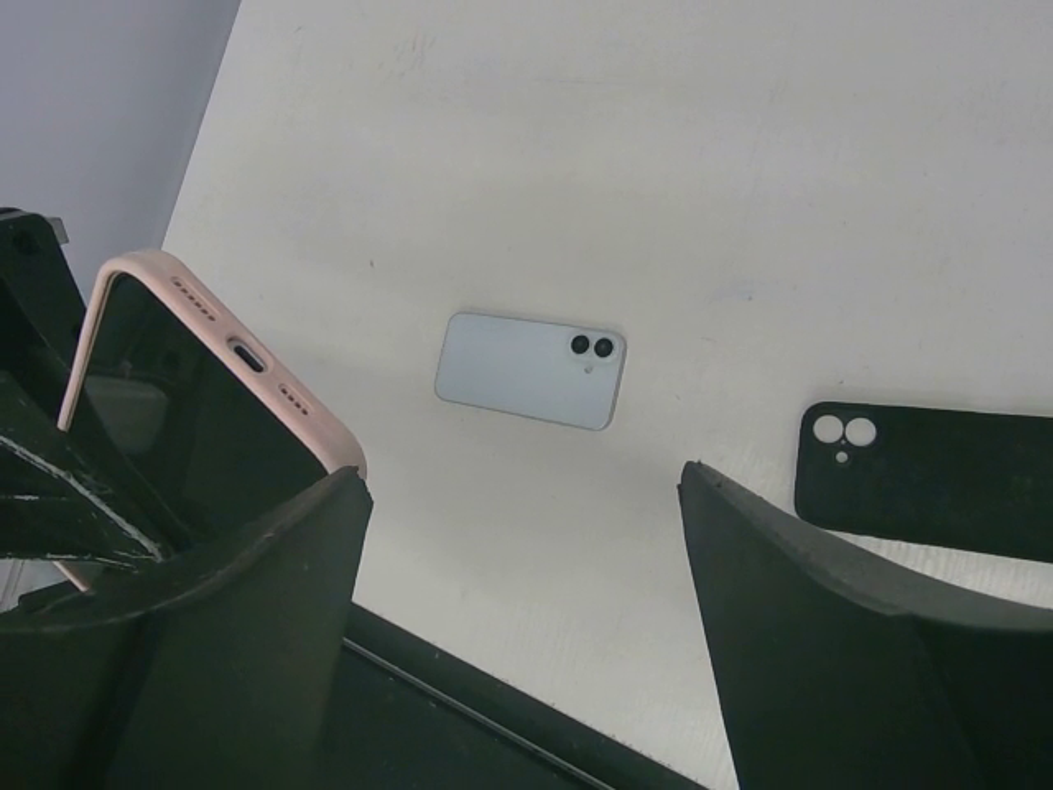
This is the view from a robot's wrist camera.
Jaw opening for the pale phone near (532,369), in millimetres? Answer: ~71 mm
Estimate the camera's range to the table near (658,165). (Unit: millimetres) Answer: ~457 mm
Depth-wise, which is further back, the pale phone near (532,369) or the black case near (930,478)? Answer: The pale phone
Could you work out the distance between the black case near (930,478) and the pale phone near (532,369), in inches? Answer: ~10.2 in
